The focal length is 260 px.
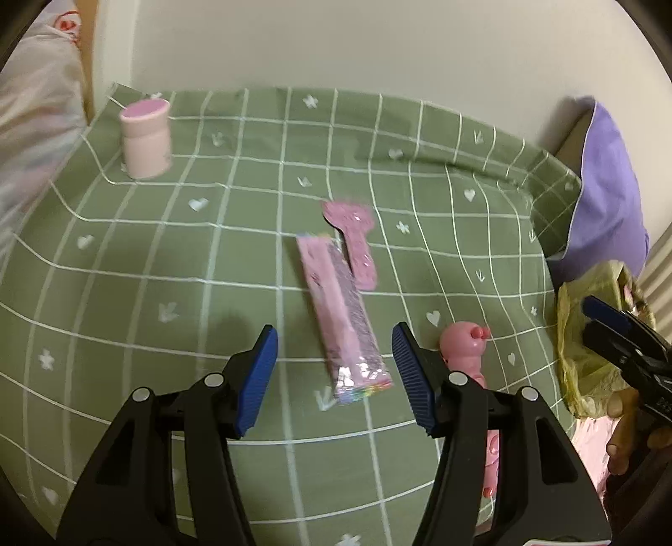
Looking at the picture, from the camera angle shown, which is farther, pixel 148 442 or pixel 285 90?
pixel 285 90

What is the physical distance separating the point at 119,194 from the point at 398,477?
1.019 feet

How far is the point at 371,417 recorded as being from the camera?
140 mm

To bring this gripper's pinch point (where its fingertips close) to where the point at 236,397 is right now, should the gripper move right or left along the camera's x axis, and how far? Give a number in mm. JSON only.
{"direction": "left", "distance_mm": 30}

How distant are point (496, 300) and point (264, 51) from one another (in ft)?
1.20

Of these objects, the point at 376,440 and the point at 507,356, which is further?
the point at 507,356

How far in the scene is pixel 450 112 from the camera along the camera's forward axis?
234 millimetres

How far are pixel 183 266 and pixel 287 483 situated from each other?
0.496 feet

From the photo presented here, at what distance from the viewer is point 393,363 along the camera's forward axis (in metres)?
0.17

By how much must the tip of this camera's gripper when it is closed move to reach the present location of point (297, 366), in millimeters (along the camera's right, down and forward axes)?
(-21, 23, 16)

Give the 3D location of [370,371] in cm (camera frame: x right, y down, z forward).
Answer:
(2.3, 6.3, 15.0)

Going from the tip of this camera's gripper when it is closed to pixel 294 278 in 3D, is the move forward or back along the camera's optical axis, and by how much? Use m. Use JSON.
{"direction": "forward", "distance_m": 0.051}

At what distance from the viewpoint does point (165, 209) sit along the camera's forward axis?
0.18 metres

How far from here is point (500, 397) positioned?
2.65 inches

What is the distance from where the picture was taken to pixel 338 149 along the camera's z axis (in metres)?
0.26

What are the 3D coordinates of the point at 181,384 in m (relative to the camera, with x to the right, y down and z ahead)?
(-0.084, 0.064, 0.116)

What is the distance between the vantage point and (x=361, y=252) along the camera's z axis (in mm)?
212

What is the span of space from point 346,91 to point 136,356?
0.979ft

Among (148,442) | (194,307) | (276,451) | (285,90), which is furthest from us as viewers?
(285,90)

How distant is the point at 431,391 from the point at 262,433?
9.7 cm

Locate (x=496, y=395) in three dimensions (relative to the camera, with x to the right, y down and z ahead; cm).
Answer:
(5.7, 4.4, 6.8)

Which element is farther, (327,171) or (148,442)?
(327,171)

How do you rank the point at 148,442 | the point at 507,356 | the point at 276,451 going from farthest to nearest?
the point at 507,356, the point at 276,451, the point at 148,442

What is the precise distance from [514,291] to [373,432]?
0.817ft

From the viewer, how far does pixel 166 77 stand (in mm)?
185

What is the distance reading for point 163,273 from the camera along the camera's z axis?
0.15 m

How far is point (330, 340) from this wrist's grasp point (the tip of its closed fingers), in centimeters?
2.8
